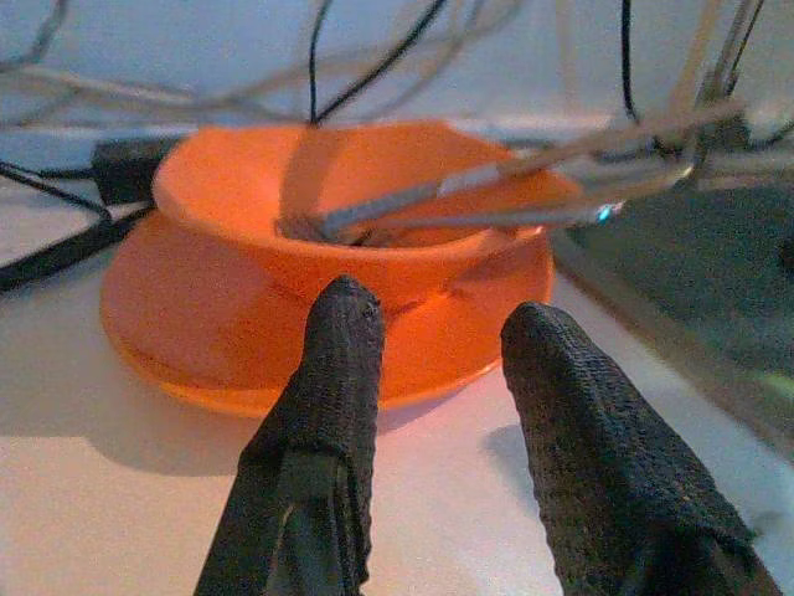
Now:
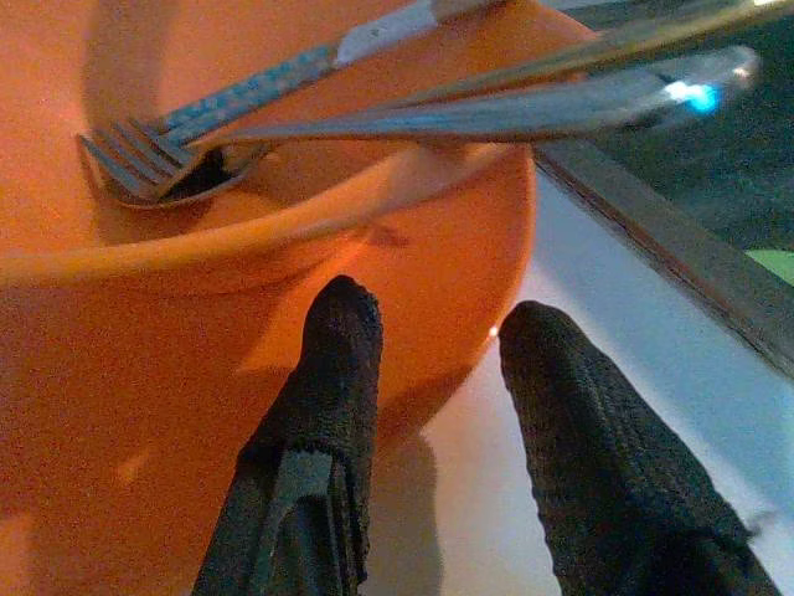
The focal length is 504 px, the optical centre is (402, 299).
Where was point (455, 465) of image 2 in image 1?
[472, 391]
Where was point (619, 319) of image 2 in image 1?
hidden
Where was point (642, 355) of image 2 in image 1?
hidden
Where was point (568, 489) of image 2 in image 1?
on the gripper
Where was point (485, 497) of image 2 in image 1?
[487, 407]
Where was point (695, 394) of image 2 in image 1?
hidden
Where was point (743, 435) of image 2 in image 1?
hidden
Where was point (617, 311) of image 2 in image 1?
hidden
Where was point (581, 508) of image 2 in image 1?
on the gripper
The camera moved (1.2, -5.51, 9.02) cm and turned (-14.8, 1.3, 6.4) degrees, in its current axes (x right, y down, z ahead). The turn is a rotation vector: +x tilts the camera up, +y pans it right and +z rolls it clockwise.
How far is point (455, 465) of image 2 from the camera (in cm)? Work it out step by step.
Same point in image 1: (472, 391)
Lens distortion: small
Corrected for the turn = (472, 391) rotated by (14.8, -1.3, -6.4) degrees = (462, 252)
Parallax in y = 252 - 465 = -213 px
Pixels from centre = 252 - 299 = -47 px
Depth = (focal length * move down - pixels from centre * move ahead) / parallax = (504 * (-5.51) - (-47) * 9.02) / (-213) = (-2777.04 - (-423.94)) / (-213) = -2353.1 / (-213) = 11.0 cm
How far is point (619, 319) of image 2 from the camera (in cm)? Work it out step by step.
Same point in image 1: hidden, so can't triangulate
Depth: about 14.7 cm
